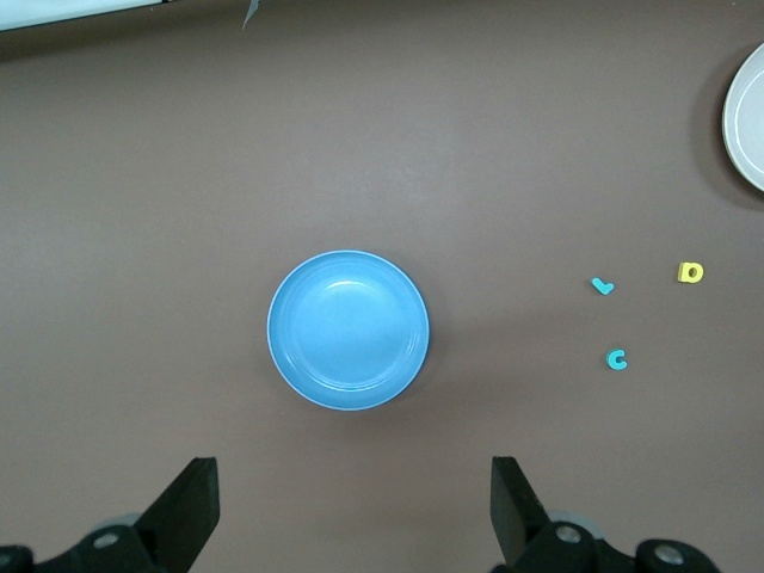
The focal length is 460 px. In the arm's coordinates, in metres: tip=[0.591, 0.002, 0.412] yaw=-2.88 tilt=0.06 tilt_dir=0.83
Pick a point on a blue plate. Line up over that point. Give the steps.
Blue plate: pixel (349, 325)
Spot straight below the gripper: (395, 301)
Offset right in the picture ≈ -0.059 m
Offset up in the picture ≈ -0.030 m
Picture right, in the arm's axes = (cos(yaw), sin(yaw)) = (cos(-2.88), sin(-2.88)) = (-0.966, -0.259)
Picture up, in the arm's axes = (-sin(yaw), cos(yaw)) = (0.259, -0.966)
Move = offset right × picture right + offset up × picture up = -0.059 × (-0.966, -0.259) + (-0.030) × (0.259, -0.966) = (0.049, 0.044) m
Target = tip + move = (0.591, 0.002) + (0.049, 0.044) = (0.640, 0.046) m
Distance to move = √(0.049² + 0.044²) = 0.066 m
Lined up already (within 0.02 m)? 0.066 ≥ 0.02, so no
